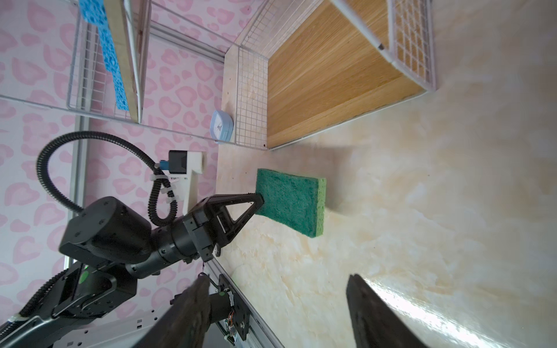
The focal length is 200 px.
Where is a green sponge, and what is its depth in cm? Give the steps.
Location: (292, 193)
Edges: (286, 225), (294, 175)
Size in pixels = √((294 - 286)² + (225 - 175)²) = 51 px
Physical size ≈ 6.6 cm
Depth = focal length · physical size / size in pixels = 200 · 6.6 / 51 = 25.9 cm
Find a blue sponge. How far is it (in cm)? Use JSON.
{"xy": [99, 21], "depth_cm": 12.7}
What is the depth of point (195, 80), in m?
0.76
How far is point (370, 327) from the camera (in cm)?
7.1
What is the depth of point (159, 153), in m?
0.71
